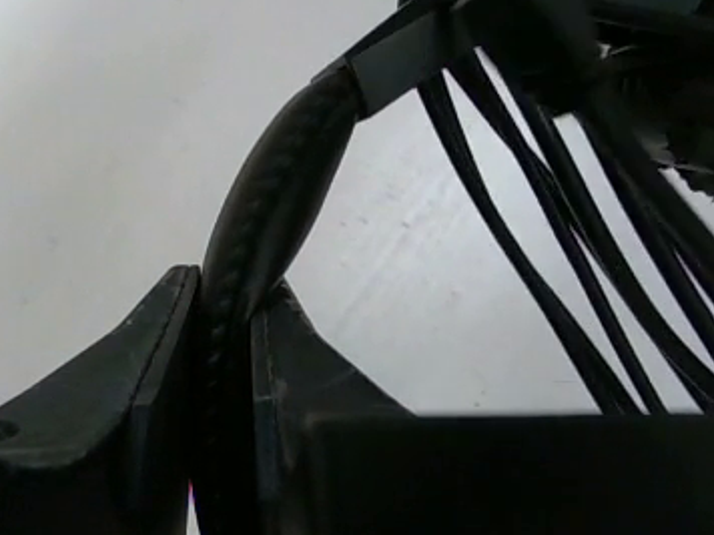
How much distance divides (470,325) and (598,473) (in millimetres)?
440

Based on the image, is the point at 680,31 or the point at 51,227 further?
the point at 51,227

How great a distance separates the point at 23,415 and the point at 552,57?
0.091 metres

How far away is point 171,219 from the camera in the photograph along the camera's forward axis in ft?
1.661

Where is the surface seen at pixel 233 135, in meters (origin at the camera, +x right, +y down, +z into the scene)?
(-0.082, -0.088, 0.512)

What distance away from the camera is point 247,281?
0.117 metres

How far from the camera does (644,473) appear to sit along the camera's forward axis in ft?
0.116

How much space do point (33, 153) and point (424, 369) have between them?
1.003ft

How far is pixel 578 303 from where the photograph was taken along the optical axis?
1.527ft

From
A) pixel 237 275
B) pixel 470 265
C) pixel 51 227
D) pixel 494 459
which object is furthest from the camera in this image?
pixel 51 227

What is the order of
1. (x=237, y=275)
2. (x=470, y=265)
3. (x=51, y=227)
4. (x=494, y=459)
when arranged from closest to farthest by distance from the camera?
(x=494, y=459)
(x=237, y=275)
(x=470, y=265)
(x=51, y=227)

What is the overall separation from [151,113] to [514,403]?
298mm

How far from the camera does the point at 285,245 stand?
0.120 meters

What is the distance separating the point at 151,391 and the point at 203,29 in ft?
1.592

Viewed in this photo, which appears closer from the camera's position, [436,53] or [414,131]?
[436,53]

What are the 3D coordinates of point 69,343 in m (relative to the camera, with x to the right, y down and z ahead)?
(-0.188, 0.050, 0.499)

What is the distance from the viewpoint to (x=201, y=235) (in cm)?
50.1

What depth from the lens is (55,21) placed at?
1.795ft

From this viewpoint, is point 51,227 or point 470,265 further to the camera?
point 51,227

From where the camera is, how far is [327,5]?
20.53 inches

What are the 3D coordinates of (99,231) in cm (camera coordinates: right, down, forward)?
(-17.3, -2.4, 51.1)

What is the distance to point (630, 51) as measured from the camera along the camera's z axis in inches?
5.11

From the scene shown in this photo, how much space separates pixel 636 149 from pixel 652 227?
1.5cm
